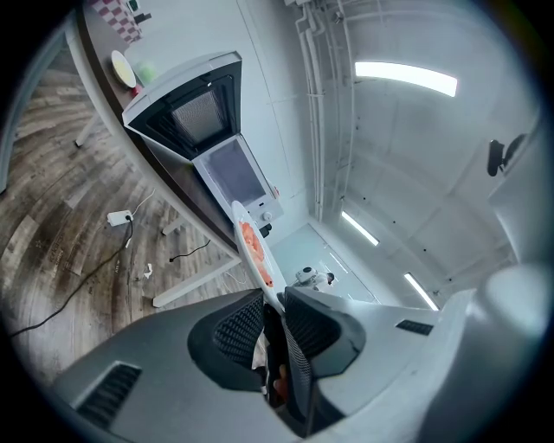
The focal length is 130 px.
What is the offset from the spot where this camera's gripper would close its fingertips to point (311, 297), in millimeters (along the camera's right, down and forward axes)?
(17, 2, -26)

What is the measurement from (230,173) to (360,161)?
325.9 cm

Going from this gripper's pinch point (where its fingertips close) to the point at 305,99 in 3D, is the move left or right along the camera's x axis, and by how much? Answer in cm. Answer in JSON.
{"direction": "right", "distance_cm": 55.7}

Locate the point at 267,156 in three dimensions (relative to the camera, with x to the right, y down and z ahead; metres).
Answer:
(-0.172, -1.312, 2.519)

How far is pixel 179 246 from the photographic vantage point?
1.17 metres

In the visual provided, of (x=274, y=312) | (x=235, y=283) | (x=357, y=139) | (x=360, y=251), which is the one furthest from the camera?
(x=360, y=251)

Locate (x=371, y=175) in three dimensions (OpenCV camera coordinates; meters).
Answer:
(2.270, -1.066, 2.612)

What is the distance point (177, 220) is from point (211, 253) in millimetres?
880

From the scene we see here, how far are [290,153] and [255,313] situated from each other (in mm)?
3071

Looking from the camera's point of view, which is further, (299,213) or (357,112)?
(299,213)

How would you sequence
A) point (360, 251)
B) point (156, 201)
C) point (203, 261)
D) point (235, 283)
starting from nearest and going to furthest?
point (156, 201) < point (203, 261) < point (235, 283) < point (360, 251)

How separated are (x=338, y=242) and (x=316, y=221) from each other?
1.02 metres

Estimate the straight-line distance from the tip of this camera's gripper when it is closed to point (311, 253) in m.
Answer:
3.99

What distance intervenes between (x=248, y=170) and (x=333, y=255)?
12.395 ft

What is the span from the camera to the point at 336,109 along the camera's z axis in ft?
6.56

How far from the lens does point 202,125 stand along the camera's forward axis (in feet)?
1.00

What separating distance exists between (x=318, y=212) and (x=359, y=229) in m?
1.53

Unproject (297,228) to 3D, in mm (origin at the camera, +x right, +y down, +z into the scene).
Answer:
(734, 314, 4503)

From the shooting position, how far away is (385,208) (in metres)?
2.71

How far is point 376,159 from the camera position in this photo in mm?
2285

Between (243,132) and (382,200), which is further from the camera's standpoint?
(382,200)

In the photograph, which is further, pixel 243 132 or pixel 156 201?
pixel 243 132

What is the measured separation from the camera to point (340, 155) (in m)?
2.67

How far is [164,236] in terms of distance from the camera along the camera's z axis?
100.1cm

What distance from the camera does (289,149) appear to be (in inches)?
103.75

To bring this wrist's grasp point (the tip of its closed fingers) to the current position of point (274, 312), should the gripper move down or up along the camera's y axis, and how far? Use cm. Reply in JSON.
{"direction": "down", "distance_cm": 3.1}

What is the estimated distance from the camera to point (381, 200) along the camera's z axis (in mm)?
2720
